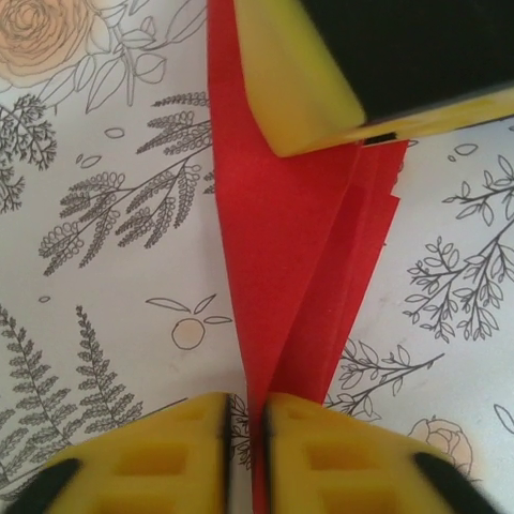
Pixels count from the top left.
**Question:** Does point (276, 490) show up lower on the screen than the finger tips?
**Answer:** yes

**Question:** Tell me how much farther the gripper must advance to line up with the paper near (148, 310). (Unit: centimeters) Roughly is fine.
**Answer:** 2cm

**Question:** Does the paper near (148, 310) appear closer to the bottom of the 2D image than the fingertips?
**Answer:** no

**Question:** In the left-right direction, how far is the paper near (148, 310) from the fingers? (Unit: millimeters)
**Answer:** left 26mm

